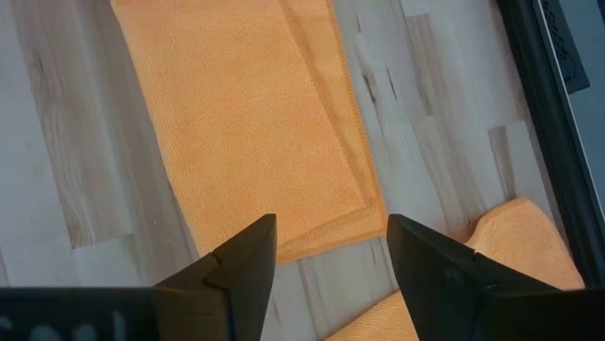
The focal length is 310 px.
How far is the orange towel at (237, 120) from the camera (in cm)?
24.8
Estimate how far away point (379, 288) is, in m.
0.254
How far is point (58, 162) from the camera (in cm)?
22.5
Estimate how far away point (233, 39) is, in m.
0.246
